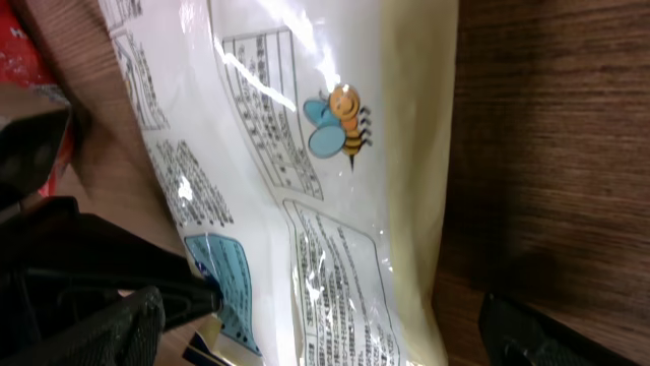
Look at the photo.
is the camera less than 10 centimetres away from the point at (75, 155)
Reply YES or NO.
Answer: NO
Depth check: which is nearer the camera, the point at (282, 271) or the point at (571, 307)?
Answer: point at (571, 307)
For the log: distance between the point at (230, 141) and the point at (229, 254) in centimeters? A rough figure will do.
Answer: 6
